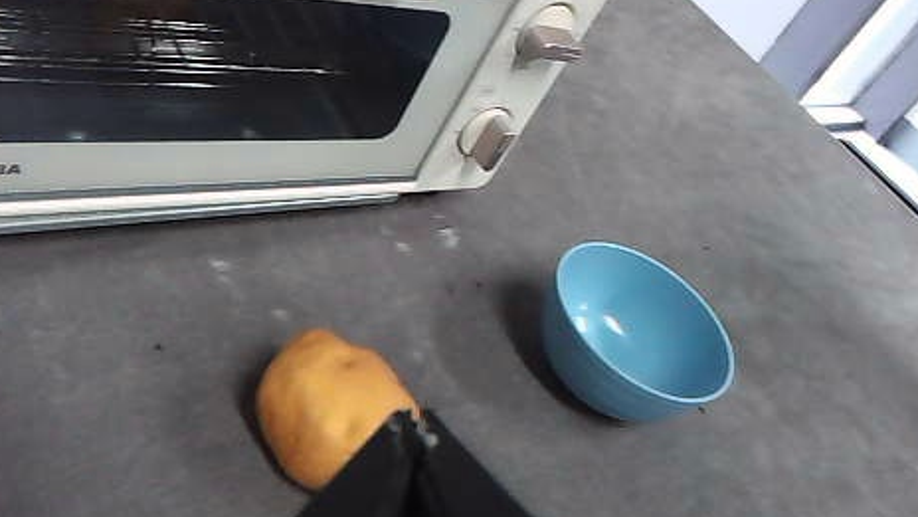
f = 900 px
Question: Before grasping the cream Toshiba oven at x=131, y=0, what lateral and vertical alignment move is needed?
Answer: Move 11.6cm left and 4.0cm up.

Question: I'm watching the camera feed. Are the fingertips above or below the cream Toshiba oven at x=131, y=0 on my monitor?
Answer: The fingertips appear below the cream Toshiba oven at x=131, y=0 in the image.

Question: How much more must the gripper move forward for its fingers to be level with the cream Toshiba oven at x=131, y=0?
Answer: 27.9cm forward.

